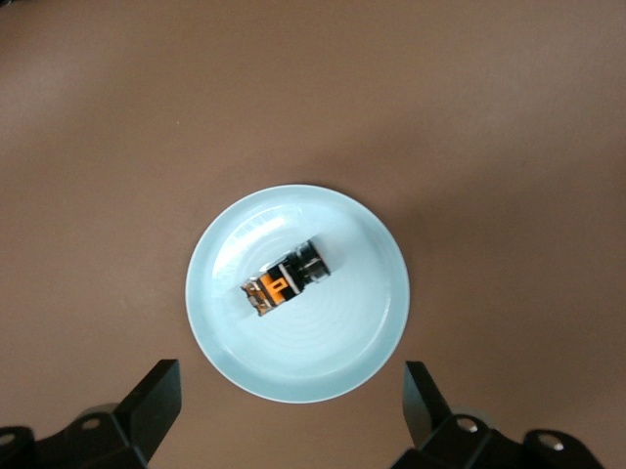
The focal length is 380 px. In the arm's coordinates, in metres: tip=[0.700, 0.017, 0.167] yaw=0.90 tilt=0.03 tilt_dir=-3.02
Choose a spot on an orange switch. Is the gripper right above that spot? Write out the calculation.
Orange switch: pixel (287, 278)
Spot straight below the gripper: (309, 298)
Error right in the image ≈ -0.014 m
Error up in the image ≈ 0.023 m
Image right, in the arm's axes = (cos(yaw), sin(yaw)) = (cos(0.90), sin(0.90)) = (0.622, 0.783)
Image up, in the arm's axes = (-sin(yaw), cos(yaw)) = (-0.783, 0.622)
Move = error right × image right + error up × image up = -0.014 × (0.622, 0.783) + 0.023 × (-0.783, 0.622) = (-0.027, 0.003) m
New position = tip + move = (0.700, 0.017) + (-0.027, 0.003) = (0.673, 0.020) m
Length of the move = √((-0.027)² + 0.003²) = 0.027 m
Lined up (within 0.02 m)? 0.027 ≥ 0.02, so no
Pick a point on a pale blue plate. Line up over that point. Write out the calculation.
Pale blue plate: pixel (362, 333)
Spot straight below the gripper: (309, 298)
Error right in the image ≈ 0.045 m
Error up in the image ≈ -0.032 m
Image right, in the arm's axes = (cos(yaw), sin(yaw)) = (cos(0.90), sin(0.90)) = (0.622, 0.783)
Image up, in the arm's axes = (-sin(yaw), cos(yaw)) = (-0.783, 0.622)
Move = error right × image right + error up × image up = 0.045 × (0.622, 0.783) + (-0.032) × (-0.783, 0.622) = (0.053, 0.015) m
New position = tip + move = (0.700, 0.017) + (0.053, 0.015) = (0.753, 0.032) m
Length of the move = √(0.053² + 0.015²) = 0.055 m
Lined up already (within 0.02 m)? 0.055 ≥ 0.02, so no
